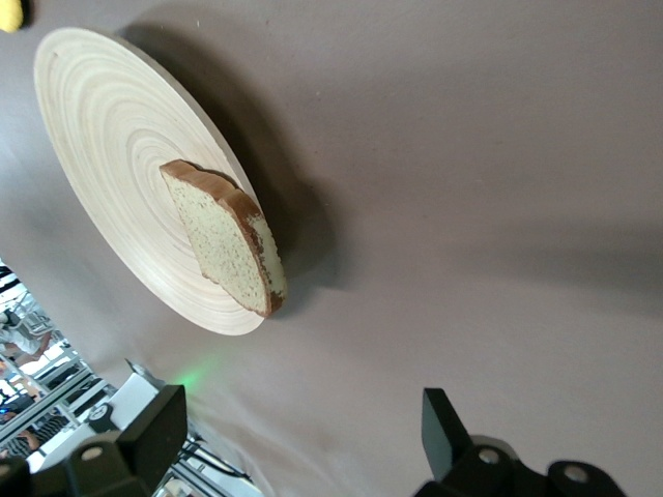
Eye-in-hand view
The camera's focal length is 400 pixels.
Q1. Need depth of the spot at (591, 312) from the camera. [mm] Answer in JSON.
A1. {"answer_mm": 217}

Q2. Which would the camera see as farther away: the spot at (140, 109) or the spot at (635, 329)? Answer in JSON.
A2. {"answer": "spot at (140, 109)"}

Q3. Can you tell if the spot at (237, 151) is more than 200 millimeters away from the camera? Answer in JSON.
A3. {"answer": true}

